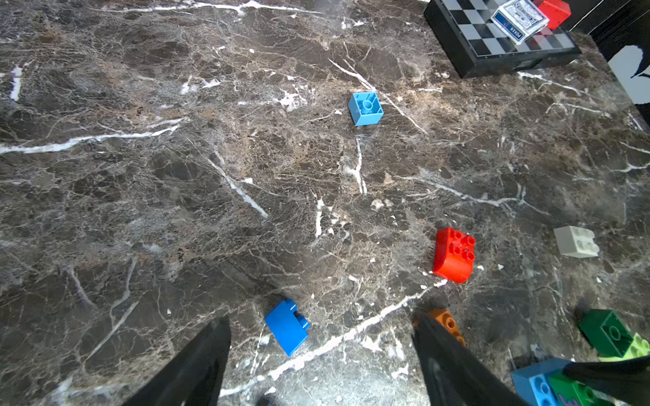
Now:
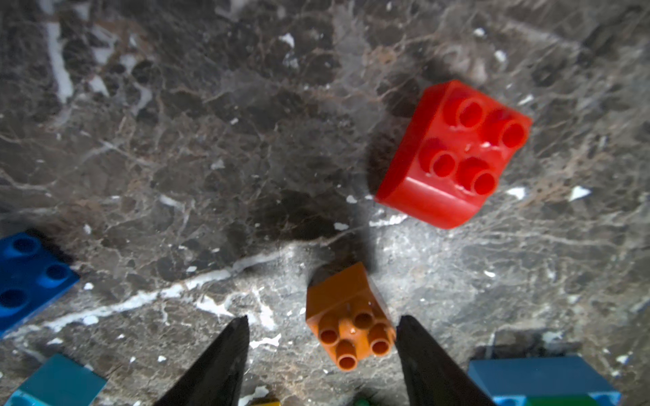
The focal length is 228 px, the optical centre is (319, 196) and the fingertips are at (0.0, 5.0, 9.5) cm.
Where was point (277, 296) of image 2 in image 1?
[403, 332]
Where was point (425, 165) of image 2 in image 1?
[452, 252]
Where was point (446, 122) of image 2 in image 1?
[452, 238]
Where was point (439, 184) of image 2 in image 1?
[457, 258]
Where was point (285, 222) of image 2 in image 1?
[401, 286]
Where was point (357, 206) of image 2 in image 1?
[427, 277]
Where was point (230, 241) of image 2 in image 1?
[378, 298]
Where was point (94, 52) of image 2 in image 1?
[331, 220]
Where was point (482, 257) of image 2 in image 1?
[482, 299]
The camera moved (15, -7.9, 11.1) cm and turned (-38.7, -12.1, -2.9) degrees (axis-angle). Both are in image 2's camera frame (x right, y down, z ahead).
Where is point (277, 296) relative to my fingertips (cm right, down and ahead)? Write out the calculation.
Match in image 1: (403, 332)
Lens distortion: small
Corrected for the turn = (403, 332) rotated by (38.7, 12.1, 2.9) degrees = (444, 173)
Shift in x = 444 - 277 = 167 px
Pixels from centre = 444 - 319 = 125 px
Depth = (focal length × move right - pixels from centre × move ahead) / shift = (228 × 15 - 125 × 11.1) / 167 = (3420 - 1387.5) / 167 = 2032.5 / 167 = 12.2 cm
Right of the camera ≈ -2.2 cm
Down from the camera ≈ 5.0 cm
From the fingertips = (right, down, depth) - fingertips = (-2.2, 5.0, 12.2) - (0.0, 5.0, 9.5) = (-2.2, 0.0, 2.7) cm
Between the fingers? no
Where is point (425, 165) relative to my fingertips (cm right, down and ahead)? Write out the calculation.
Match in image 1: (452, 252)
Lens distortion: small, but non-square pixels can throw off triangulation
Depth ≈ 7.8 cm
Right of the camera = (x - centre x) × depth / focal length = (425 - 319) × 7.8 / 228 = 3.6 cm
Down from the camera = (y - centre y) × depth / focal length = (165 - 196) × 7.8 / 228 = -1.1 cm
From the fingertips = (right, down, depth) - fingertips = (3.6, -1.1, 7.8) - (0.0, 5.0, 9.5) = (3.6, -6.1, -1.7) cm
Between the fingers? no
